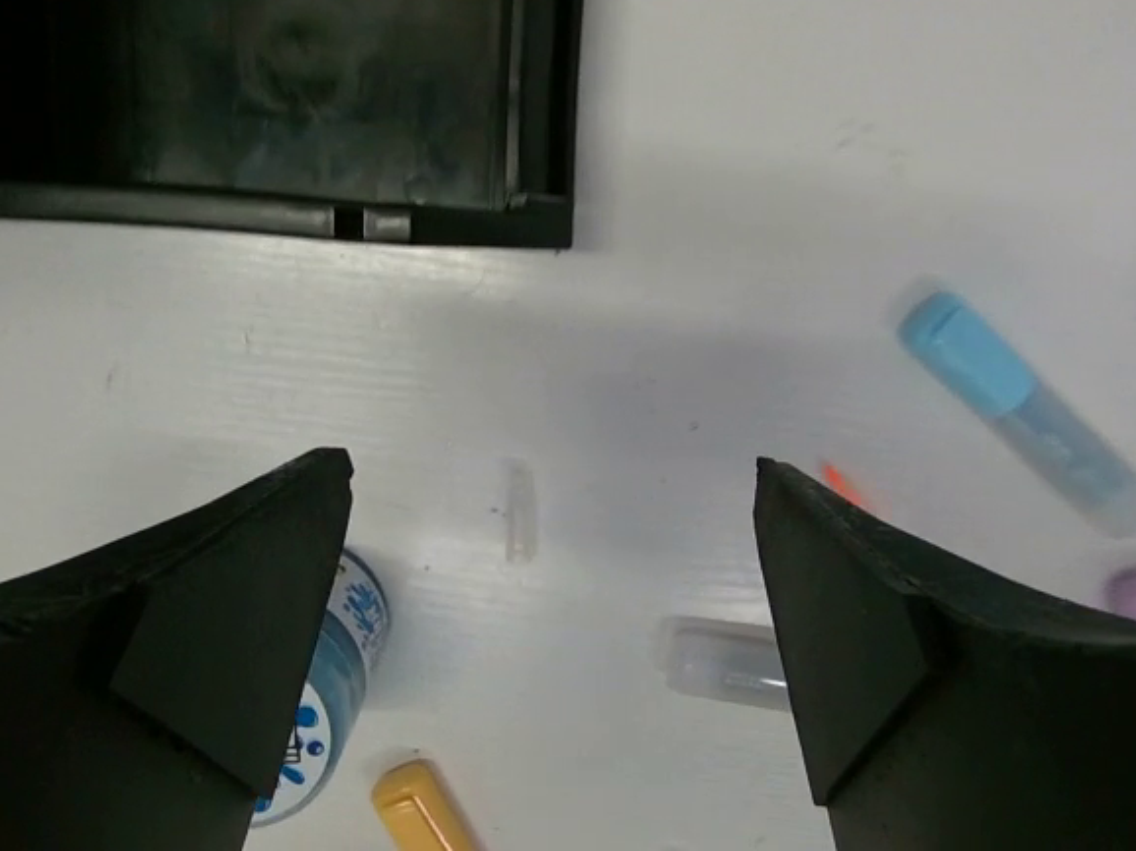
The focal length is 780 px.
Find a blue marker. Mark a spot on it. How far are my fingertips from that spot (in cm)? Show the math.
Where the fingertips would meet: at (546, 473), depth ~ 14.9 cm
Blue marker: at (942, 331), depth ~ 26.2 cm
Forward = object depth - fingertip depth = 26.2 - 14.9 = 11.3 cm
Right of the fingertips ~ 13.0 cm
Down from the fingertips ~ -3.6 cm
Straight-line distance = sqrt(forward**2 + right**2 + down**2) = sqrt(11.3**2 + 13.0**2 + (-3.6)**2) = 17.6 cm
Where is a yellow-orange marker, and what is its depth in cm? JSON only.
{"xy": [423, 820], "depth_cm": 29.1}
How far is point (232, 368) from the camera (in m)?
0.269
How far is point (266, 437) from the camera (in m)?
0.274
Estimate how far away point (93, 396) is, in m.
0.269
